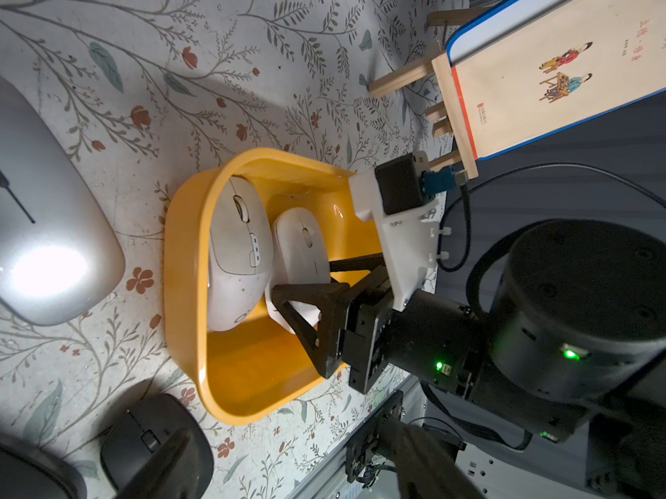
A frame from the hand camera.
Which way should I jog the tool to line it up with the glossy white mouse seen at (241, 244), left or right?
left

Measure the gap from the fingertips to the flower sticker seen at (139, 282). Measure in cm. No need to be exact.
~15 cm

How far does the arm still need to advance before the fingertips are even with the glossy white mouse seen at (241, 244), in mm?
~120 mm

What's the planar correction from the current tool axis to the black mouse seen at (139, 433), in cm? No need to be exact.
left by 10 cm and down by 8 cm

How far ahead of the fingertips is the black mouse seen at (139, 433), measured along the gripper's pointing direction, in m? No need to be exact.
~0.06 m

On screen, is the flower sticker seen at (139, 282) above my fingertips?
yes

